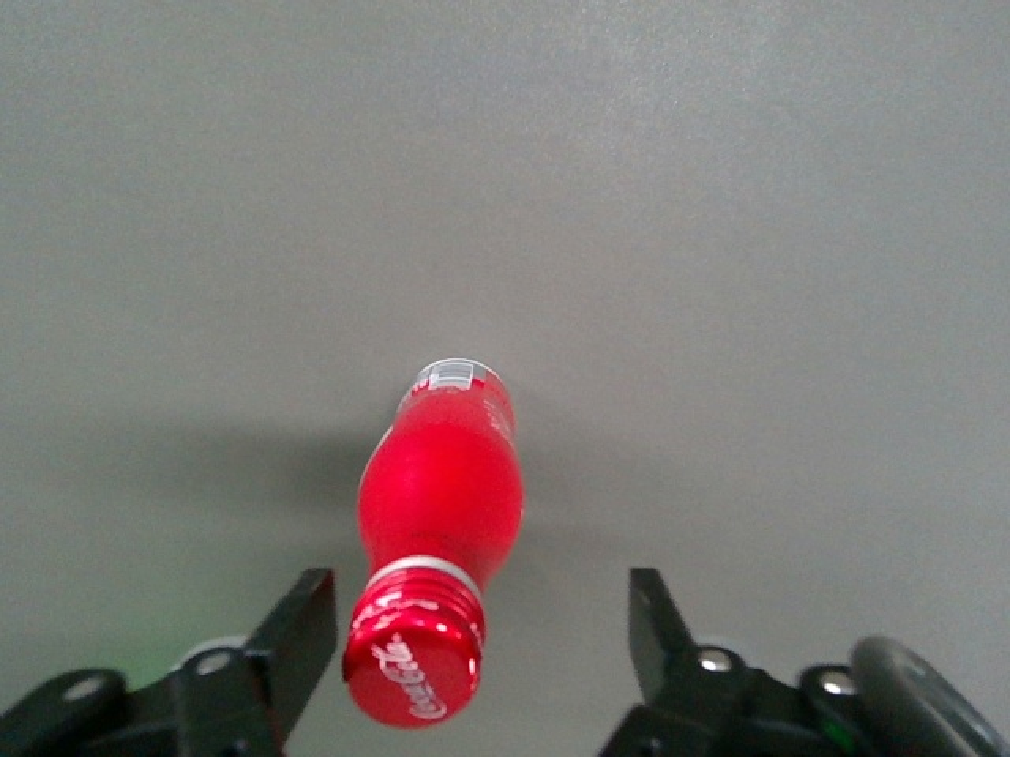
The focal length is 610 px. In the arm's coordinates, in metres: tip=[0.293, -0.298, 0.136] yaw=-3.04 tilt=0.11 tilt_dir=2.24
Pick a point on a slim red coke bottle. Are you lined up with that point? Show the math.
Slim red coke bottle: at (444, 491)
Spot straight below the gripper: (473, 588)
Offset right in the picture ≈ -0.008 m
Offset up in the picture ≈ 0.024 m
Picture right, in the arm's axes = (cos(yaw), sin(yaw)) = (cos(-3.04), sin(-3.04)) = (-0.995, -0.101)
Picture up, in the arm's axes = (-sin(yaw), cos(yaw)) = (0.101, -0.995)
Move = offset right × picture right + offset up × picture up = -0.008 × (-0.995, -0.101) + 0.024 × (0.101, -0.995) = (0.010, -0.023) m
New position = tip + move = (0.293, -0.298) + (0.010, -0.023) = (0.303, -0.321) m
Distance to move = √(0.010² + (-0.023)²) = 0.025 m
Lined up (within 0.02 m)? 0.025 ≥ 0.02, so no
